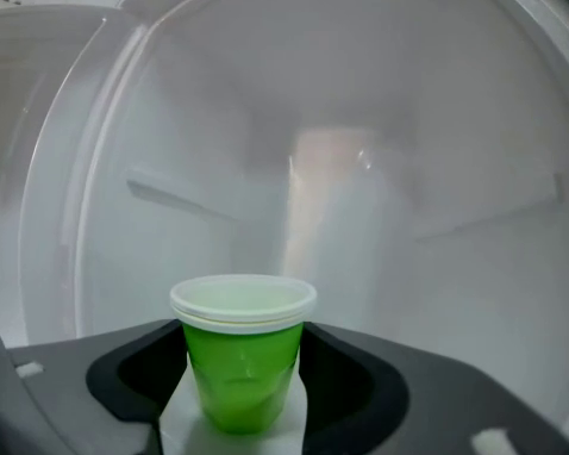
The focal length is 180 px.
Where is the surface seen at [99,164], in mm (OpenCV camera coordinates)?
(-114, -43, 75)

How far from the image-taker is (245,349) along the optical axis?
0.06m

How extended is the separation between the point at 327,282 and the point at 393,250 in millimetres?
67

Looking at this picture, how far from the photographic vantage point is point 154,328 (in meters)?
0.06

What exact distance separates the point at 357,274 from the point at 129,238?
0.629 ft

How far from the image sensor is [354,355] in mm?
57

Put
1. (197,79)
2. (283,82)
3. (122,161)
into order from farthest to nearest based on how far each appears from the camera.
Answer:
1. (283,82)
2. (197,79)
3. (122,161)

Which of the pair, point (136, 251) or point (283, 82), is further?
point (283, 82)

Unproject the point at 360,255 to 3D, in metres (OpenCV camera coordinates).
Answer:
(0.071, 0.025, 0.166)

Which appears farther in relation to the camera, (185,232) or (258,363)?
(185,232)

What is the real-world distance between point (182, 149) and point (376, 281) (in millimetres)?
208

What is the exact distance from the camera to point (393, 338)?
5.64 inches

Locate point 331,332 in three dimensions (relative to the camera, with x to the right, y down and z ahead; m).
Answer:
(0.022, 0.046, 0.074)

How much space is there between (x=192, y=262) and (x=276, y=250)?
3.40 inches

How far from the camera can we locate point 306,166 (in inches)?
7.58

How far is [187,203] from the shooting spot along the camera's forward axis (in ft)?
0.47

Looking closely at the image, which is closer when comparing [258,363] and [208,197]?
[258,363]

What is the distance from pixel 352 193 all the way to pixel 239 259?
0.447ft

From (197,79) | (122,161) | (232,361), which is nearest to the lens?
(232,361)

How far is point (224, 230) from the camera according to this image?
185 millimetres

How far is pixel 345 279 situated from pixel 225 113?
0.21 m

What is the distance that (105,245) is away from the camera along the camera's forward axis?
0.265ft

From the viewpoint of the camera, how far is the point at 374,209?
168 millimetres
